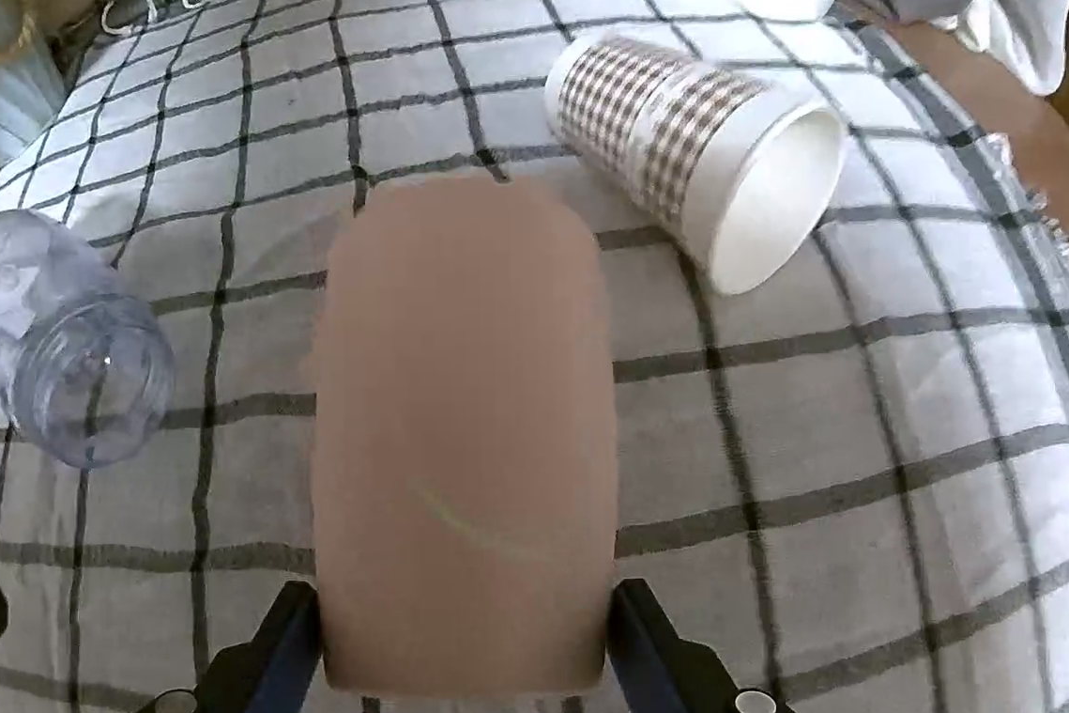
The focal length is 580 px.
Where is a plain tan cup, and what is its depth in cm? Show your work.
Pixel: (463, 472)
Edge pixels: (314, 436), (616, 436)
Span in pixels = 616 - 314 = 302 px
True span: about 5.7 cm
Distance = focal length * true span / span in pixels = 580 * 5.7 / 302 = 10.9 cm
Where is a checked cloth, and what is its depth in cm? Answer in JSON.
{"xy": [885, 486], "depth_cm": 15.0}
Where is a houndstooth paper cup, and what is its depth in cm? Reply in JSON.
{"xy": [728, 159], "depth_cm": 13.1}
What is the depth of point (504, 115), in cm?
22.5
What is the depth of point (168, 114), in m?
0.275
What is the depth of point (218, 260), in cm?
21.9
